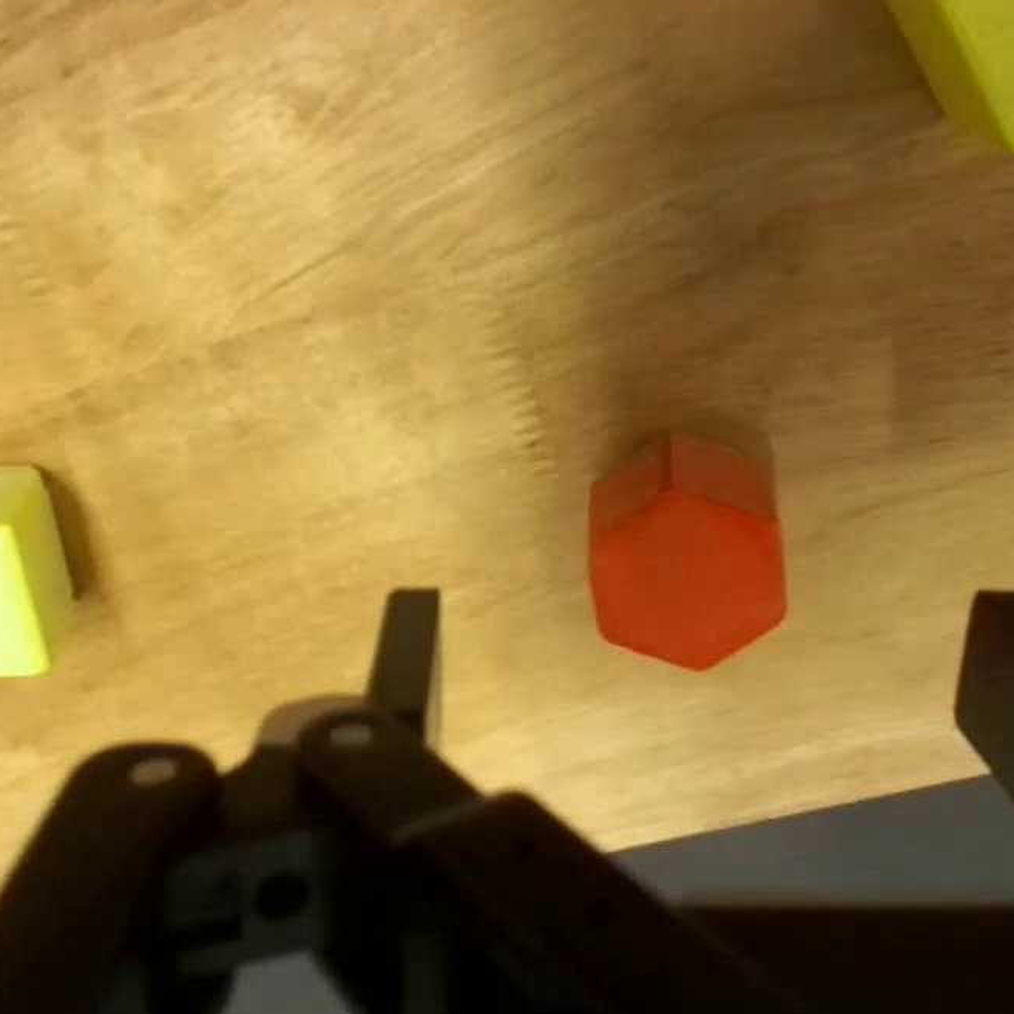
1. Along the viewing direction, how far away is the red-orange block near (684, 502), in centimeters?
19.8 cm.
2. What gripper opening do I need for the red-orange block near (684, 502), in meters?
0.034 m.
